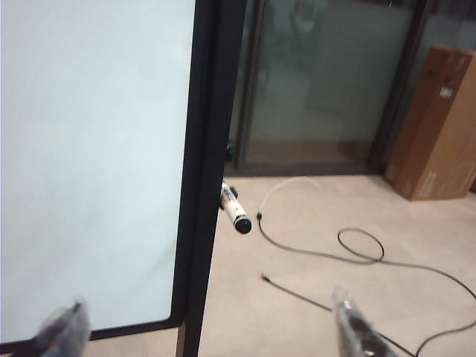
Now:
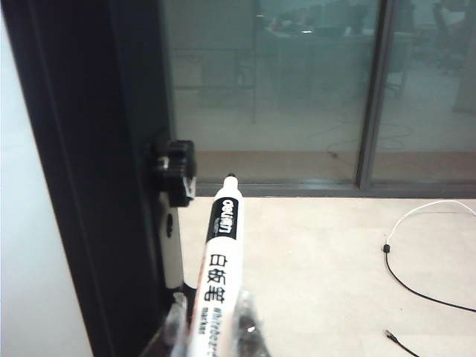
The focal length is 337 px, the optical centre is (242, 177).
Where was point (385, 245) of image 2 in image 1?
[258, 214]
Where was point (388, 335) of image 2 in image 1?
[263, 278]
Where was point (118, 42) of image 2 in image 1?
[234, 109]
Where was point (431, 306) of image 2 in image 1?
[290, 254]
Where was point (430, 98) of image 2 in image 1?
[288, 97]
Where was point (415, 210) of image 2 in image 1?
[278, 186]
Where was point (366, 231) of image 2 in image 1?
[243, 204]
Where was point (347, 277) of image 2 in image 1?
[231, 240]
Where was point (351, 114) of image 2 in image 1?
hidden
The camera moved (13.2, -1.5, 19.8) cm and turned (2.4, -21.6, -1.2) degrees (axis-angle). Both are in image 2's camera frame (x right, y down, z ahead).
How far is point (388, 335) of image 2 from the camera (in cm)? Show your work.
Same point in image 1: (263, 278)
Lens distortion: small
Without the rotation = (263, 278) rotated by (-2.4, 21.6, 1.2) degrees = (399, 307)
Shift in y = 307 - 335 = -28 px
Pixels from centre = 307 - 177 = 130 px
Depth = (focal length * move down - pixels from centre * move ahead) / shift = (337 * (-1.5) - 130 * 19.8) / (-28) = (-505.5 - 2574) / (-28) = -3079.5 / (-28) = 110.0 cm
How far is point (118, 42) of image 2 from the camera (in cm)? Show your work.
Same point in image 1: (234, 109)
Lens distortion: small
Without the rotation = (234, 109) rotated by (-2.4, 21.6, 1.2) degrees = (367, 121)
Shift in x = 367 - 118 = 249 px
Pixels from centre = 367 - 242 = 125 px
Depth = (focal length * move right - pixels from centre * move ahead) / shift = (337 * 13.2 - 125 * 19.8) / 249 = (4448.4 - 2475) / 249 = 1973.4 / 249 = 7.9 cm
